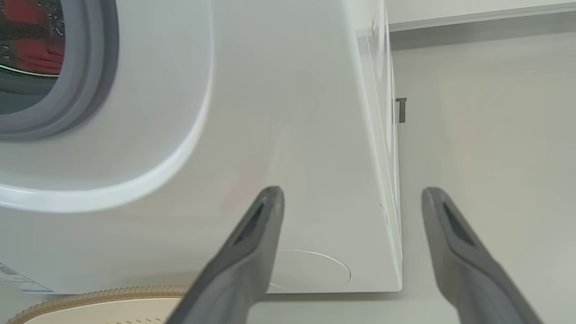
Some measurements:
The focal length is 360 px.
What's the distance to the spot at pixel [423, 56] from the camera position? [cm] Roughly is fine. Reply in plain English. The distance between the lens and the spot at pixel [423, 56] is 77 cm.
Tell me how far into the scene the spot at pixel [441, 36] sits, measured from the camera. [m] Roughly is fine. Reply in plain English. Seen from the camera, the spot at pixel [441, 36] lies at a depth of 0.81 m.
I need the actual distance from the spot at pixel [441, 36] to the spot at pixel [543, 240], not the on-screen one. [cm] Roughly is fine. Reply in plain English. The actual distance between the spot at pixel [441, 36] and the spot at pixel [543, 240] is close to 57 cm.
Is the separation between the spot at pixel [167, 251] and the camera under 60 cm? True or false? true
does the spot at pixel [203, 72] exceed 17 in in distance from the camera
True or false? false
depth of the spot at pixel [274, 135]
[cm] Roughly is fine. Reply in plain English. The estimated depth of the spot at pixel [274, 135] from the camera is 24 cm.
